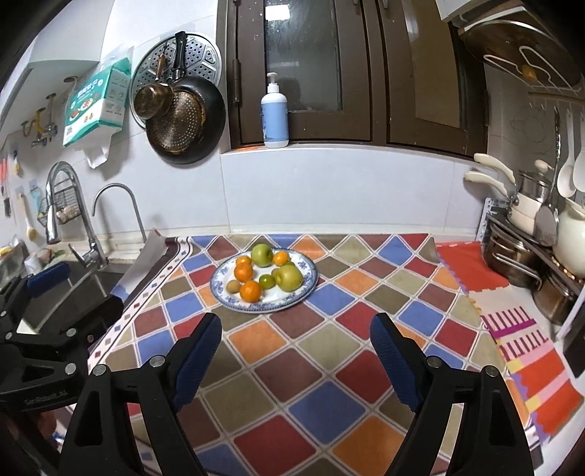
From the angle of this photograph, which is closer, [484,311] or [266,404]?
[266,404]

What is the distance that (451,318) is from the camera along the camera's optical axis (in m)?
0.326

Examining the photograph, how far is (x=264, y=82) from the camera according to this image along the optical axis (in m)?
0.451

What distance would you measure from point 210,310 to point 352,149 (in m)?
0.452

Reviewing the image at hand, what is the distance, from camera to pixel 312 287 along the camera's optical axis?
41.4cm

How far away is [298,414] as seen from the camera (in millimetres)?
218

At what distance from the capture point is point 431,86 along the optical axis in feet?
1.345

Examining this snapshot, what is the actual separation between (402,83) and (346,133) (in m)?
0.223

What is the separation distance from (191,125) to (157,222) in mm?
320

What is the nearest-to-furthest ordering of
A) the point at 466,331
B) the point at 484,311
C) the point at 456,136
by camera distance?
the point at 466,331, the point at 484,311, the point at 456,136

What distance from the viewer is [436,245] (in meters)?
0.533

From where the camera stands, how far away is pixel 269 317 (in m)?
0.369

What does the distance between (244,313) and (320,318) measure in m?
0.131

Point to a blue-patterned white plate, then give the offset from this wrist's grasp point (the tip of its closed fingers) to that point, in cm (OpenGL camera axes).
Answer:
(311,273), offset (3.1, -0.7, -32.8)

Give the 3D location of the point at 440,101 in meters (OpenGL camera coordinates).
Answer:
(0.403, 0.419, -0.426)

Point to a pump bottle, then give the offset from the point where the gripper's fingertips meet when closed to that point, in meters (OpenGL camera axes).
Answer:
(274,114), offset (-0.048, 0.346, -0.310)

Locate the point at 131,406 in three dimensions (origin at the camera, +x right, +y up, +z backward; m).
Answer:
(-0.230, -0.217, -0.194)

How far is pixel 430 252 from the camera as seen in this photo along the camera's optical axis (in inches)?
19.77

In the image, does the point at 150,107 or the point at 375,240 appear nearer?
the point at 150,107

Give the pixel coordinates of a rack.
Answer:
[543,252]
